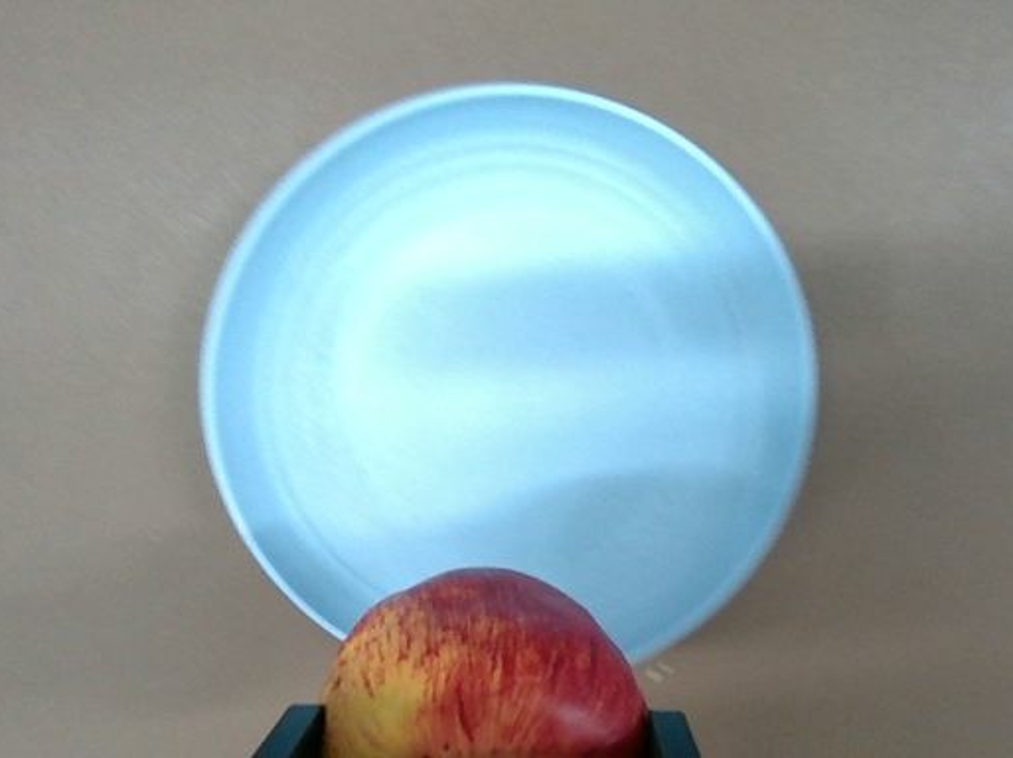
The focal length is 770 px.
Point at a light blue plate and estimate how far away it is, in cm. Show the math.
Position in the image: (512, 334)
Edge pixels: (204, 342), (814, 391)
Span in the image = sqrt((814 - 204)**2 + (391 - 342)**2) = 612 px
Physical span ~ 19.9 cm
Distance from the camera = focal length * physical span / span in the image = 770 * 19.9 / 612 = 25.0 cm
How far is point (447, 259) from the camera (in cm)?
25.4
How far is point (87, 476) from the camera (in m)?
0.274
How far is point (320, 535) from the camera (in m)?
0.271
